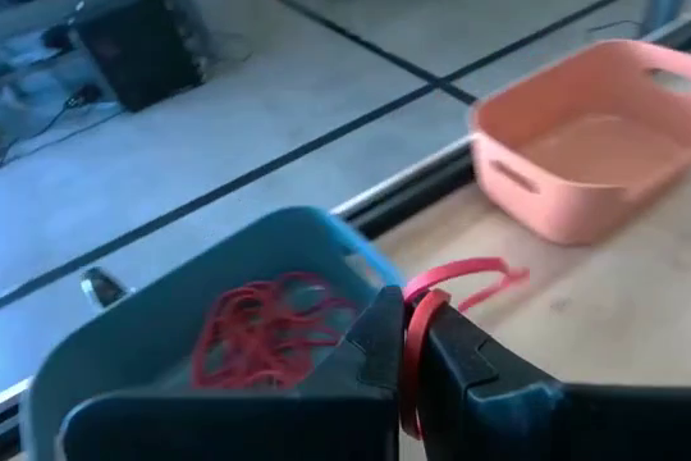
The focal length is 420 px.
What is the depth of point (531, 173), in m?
0.224
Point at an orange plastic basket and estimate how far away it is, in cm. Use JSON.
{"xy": [591, 133], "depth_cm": 31.3}
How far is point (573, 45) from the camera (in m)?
2.125
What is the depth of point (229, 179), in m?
1.782
